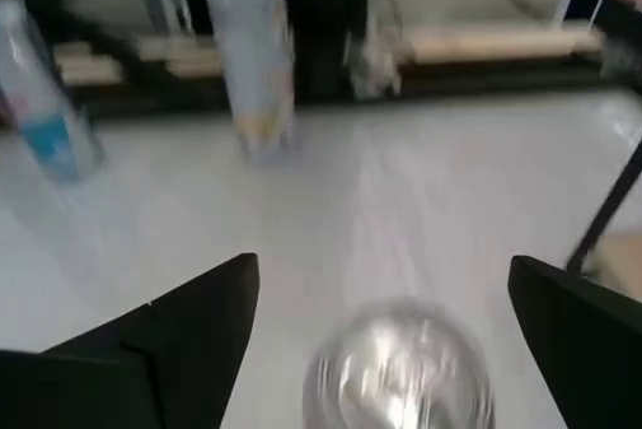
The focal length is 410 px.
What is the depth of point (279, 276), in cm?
29.7
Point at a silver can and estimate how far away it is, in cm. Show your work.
Position in the image: (399, 368)
Opposite edges: (310, 363), (481, 363)
Span in the image = 481 - 310 = 171 px
Actual span ~ 10.5 cm
Depth = focal length * actual span / span in the image = 410 * 10.5 / 171 = 25.2 cm
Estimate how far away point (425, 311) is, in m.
0.279
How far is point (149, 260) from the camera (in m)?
0.307
